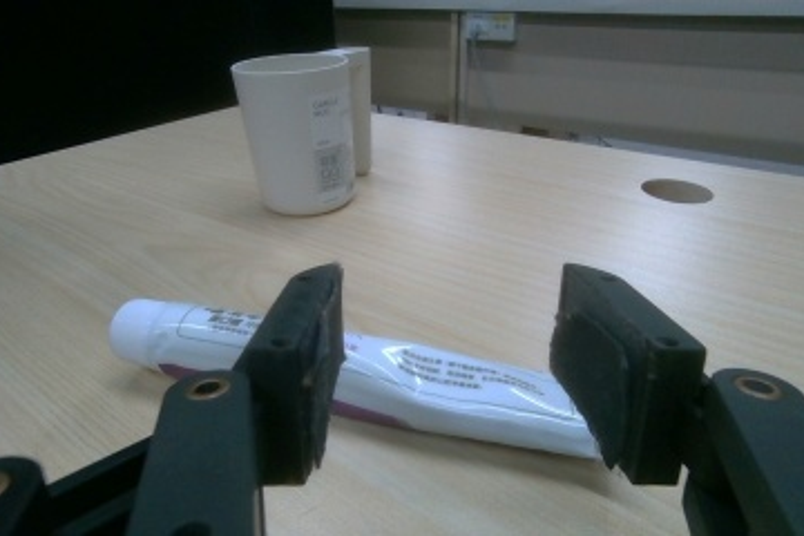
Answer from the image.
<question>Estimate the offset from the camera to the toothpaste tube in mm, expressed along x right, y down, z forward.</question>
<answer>[2, 41, 171]</answer>
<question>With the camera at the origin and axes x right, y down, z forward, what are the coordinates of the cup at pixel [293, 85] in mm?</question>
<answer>[-67, -109, 291]</answer>
